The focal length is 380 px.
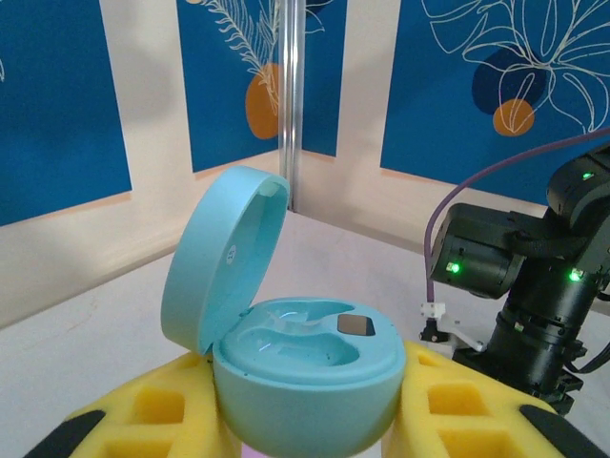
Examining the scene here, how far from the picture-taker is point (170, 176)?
2.222ft

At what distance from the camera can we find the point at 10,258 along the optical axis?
0.508m

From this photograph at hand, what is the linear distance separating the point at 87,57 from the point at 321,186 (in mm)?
538

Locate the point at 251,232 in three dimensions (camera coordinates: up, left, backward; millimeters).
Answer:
(-1, 14, -99)

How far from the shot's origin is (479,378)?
71 millimetres

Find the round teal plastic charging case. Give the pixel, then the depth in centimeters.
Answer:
(305, 382), 6.1 centimeters

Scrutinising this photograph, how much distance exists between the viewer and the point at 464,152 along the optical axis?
68.3cm

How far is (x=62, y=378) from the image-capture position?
428mm

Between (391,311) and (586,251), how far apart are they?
1.076ft

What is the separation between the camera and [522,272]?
12.16 inches

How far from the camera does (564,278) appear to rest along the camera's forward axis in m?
0.282

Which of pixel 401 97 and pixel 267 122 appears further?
pixel 267 122

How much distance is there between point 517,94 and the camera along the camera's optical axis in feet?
1.988

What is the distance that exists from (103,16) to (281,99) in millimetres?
407

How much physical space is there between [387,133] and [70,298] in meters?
0.645

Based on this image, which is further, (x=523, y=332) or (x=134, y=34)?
(x=134, y=34)

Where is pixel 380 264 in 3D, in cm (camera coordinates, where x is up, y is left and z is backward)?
(-6.6, -13.7, -68.3)

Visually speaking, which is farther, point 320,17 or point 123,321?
point 320,17
